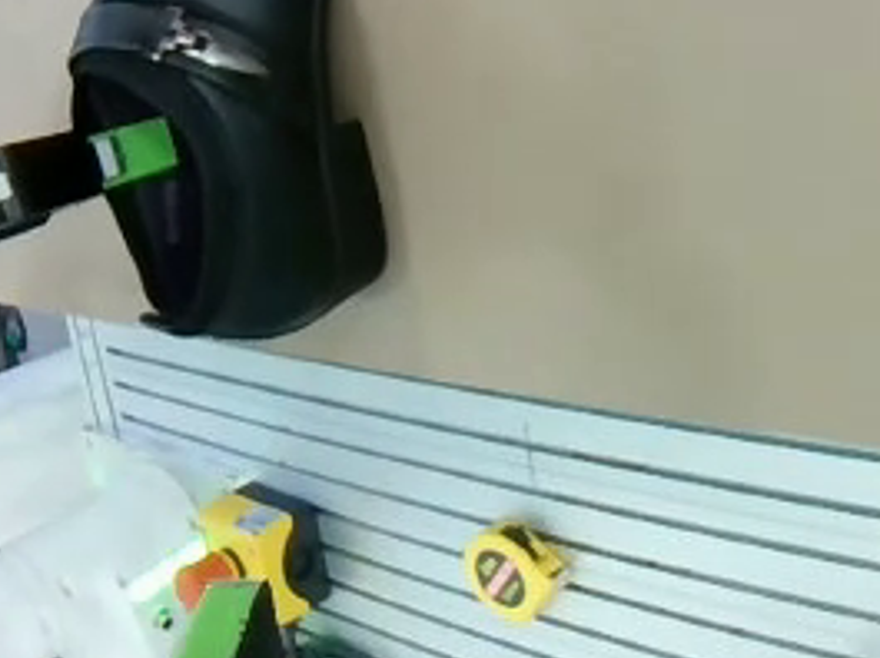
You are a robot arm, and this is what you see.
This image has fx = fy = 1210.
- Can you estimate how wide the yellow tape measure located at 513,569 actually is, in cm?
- 6.0 centimetres
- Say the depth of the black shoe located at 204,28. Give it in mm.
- 437 millimetres
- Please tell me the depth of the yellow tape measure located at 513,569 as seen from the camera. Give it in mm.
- 703 millimetres
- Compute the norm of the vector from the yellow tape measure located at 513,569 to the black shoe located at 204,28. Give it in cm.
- 39.6 centimetres
